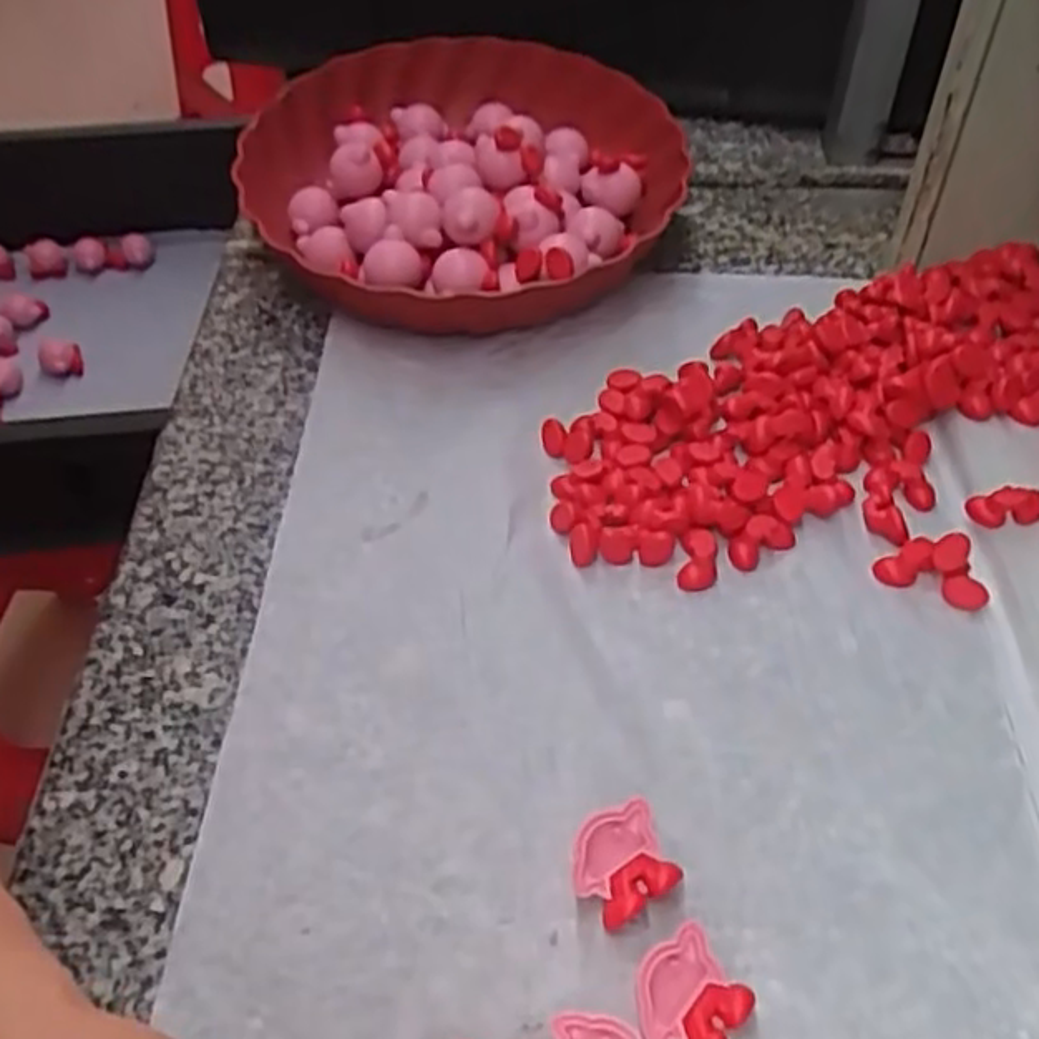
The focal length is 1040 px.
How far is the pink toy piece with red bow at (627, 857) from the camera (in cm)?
35.2
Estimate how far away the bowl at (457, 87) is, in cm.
58.7
